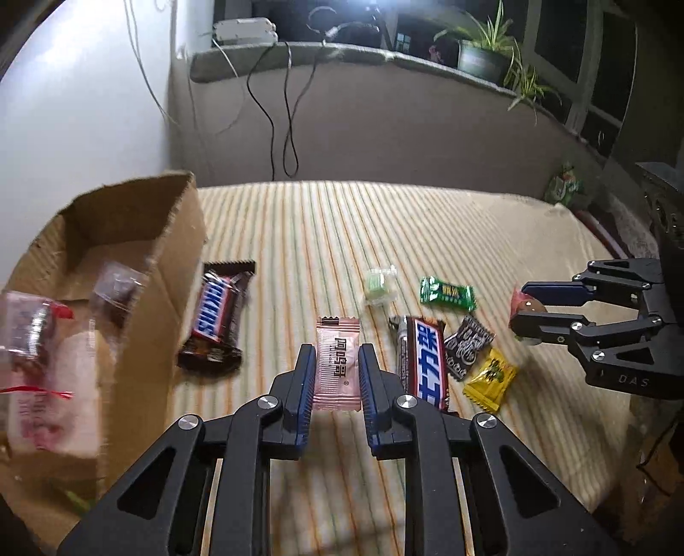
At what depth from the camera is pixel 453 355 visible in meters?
0.16

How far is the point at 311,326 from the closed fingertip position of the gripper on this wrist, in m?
0.04

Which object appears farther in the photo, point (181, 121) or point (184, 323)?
point (181, 121)

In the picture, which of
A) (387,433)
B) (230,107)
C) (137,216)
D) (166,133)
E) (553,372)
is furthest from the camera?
(230,107)

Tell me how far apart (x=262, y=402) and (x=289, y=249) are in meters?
0.15

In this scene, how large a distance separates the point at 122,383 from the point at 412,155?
0.69 meters

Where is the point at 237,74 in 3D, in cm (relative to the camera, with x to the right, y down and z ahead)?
(-20.5, -43.0, 38.5)

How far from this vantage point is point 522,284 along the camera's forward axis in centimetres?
21.7

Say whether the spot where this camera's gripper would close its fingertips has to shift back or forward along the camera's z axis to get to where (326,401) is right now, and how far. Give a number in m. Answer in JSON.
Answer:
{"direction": "back", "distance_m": 0.024}

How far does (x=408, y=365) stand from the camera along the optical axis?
0.13m

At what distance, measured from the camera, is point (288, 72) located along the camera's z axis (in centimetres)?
40.4

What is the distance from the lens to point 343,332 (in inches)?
5.00

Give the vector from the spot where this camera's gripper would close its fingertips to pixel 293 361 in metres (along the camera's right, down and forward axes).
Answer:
(-0.025, 0.011, 0.018)

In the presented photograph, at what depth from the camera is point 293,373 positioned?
96 mm

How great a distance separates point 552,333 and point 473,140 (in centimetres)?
65.8

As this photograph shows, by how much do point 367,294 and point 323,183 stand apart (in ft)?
0.56

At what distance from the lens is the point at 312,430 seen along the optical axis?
121mm

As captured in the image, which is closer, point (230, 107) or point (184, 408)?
point (184, 408)

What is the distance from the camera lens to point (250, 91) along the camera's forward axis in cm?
42.0

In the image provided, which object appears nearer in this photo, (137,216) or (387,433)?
(387,433)

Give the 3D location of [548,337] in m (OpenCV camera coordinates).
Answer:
(0.127, 0.033, 0.118)

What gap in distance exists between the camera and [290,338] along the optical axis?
0.523 feet

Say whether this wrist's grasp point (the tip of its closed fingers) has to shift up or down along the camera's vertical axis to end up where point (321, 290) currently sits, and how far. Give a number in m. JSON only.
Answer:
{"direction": "up", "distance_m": 0.030}

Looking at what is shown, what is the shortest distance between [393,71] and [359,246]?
0.49 m

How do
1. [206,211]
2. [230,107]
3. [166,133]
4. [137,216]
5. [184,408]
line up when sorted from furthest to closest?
[230,107]
[166,133]
[206,211]
[137,216]
[184,408]

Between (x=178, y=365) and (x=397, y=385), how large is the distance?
0.404 feet

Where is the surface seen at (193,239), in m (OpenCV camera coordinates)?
(-0.107, -0.033, 0.173)
